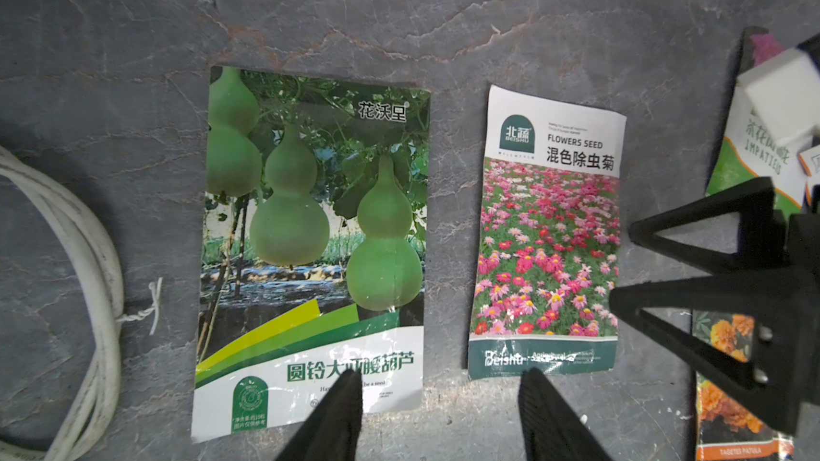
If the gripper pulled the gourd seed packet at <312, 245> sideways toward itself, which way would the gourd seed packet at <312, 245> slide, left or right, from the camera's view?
right
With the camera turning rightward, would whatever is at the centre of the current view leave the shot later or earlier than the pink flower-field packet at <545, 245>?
earlier
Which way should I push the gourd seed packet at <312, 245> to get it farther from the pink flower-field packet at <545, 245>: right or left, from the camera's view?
left
